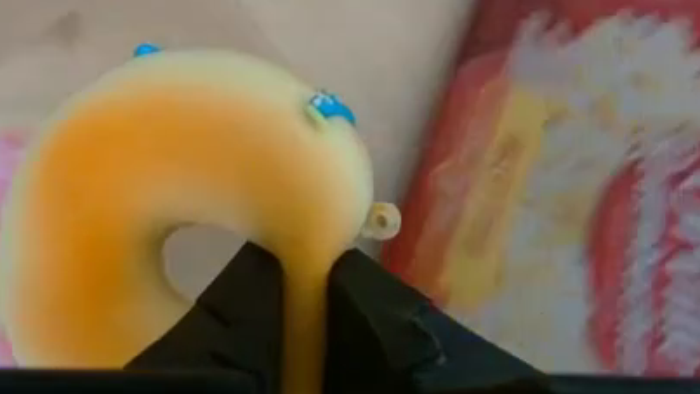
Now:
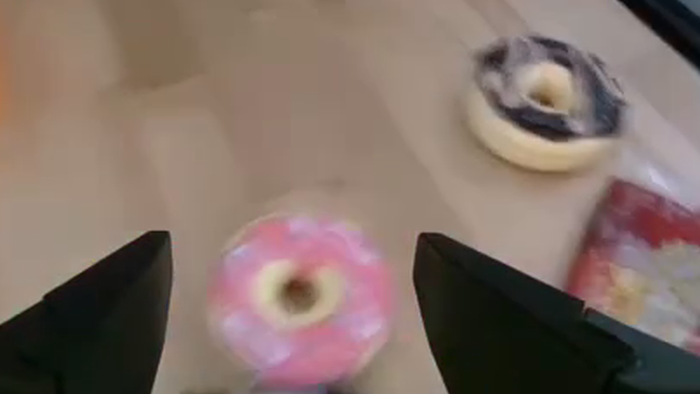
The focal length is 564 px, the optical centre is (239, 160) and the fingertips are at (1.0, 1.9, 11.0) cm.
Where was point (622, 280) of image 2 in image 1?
[509, 114]
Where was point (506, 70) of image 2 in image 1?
out of view
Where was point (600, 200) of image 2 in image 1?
out of view
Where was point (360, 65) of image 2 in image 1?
out of view
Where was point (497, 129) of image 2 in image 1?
out of view
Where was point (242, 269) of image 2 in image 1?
out of view
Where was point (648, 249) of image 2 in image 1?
[559, 44]
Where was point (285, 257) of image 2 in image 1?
out of view
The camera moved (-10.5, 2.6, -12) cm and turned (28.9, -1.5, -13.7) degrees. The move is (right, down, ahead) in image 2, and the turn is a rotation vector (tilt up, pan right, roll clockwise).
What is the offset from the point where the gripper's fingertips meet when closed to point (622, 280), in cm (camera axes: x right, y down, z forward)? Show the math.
Same point in image 1: (509, 114)
Lens distortion: small
Corrected for the turn = (509, 114) rotated by (-28.9, 1.5, 13.7) degrees = (529, 494)
Shift in y = 494 - 280 = 214 px
Pixels from centre = 494 - 160 = 334 px
Depth = (focal length * move down - pixels from centre * move ahead) / shift = (564 * 2.6 - 334 * (-12)) / 214 = (1466.4 - (-4008)) / 214 = 5474.4 / 214 = 25.6 cm
Right of the camera: about 17.6 cm
Down from the camera: about 5.5 cm
Offset = (right, down, depth) - fingertips = (17.6, 5.5, 25.6) - (1.0, 1.9, 11.0) = (16.6, 3.6, 14.6) cm
Between the fingers? no
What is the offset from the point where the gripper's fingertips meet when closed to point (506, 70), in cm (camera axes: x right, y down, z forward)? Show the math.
Same point in image 1: out of view, so can't triangulate
Depth by eye: about 30.8 cm
Right of the camera = (x - centre x) * depth / focal length = (506 - 239) * 30.8 / 564 = 14.6 cm
Down from the camera = (y - centre y) * depth / focal length = (70 - 160) * 30.8 / 564 = -4.9 cm
Offset = (right, down, depth) - fingertips = (14.6, -4.9, 30.8) - (1.0, 1.9, 11.0) = (13.6, -6.8, 19.8) cm
Between the fingers? no
